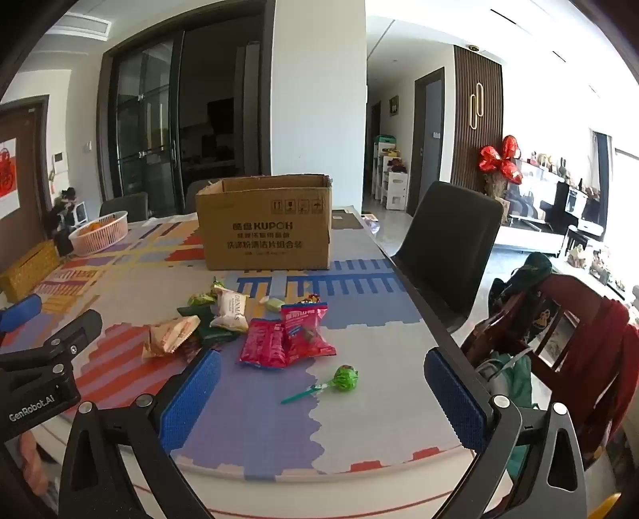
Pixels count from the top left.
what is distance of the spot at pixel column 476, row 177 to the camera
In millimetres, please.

Depth: 2175 mm.

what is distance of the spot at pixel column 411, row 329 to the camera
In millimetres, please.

Depth: 310 mm.

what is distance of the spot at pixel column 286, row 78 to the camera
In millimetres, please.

Depth: 1157 mm.

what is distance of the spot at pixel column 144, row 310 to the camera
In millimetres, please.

Depth: 324 mm.

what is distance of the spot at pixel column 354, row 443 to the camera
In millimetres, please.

Depth: 174 mm.

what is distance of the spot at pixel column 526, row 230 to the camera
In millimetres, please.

Depth: 2185 mm.

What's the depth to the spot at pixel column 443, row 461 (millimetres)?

About 147 mm.

